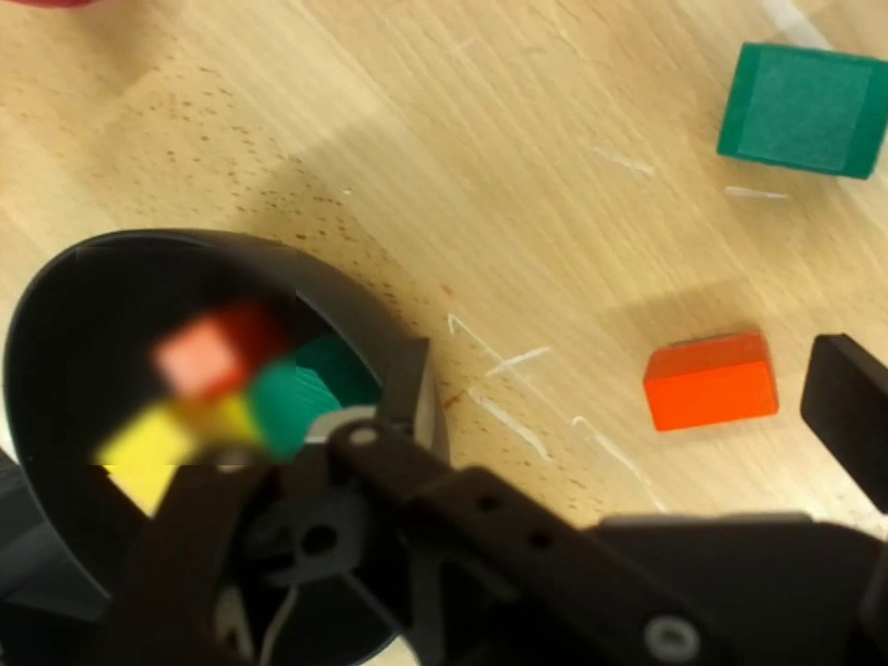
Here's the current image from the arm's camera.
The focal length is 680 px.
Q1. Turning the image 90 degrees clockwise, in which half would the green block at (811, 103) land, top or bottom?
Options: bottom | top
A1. bottom

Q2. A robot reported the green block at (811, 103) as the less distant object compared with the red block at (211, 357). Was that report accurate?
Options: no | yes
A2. yes

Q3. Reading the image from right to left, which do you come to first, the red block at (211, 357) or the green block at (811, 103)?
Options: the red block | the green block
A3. the green block

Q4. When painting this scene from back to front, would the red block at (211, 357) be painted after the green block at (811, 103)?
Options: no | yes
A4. no

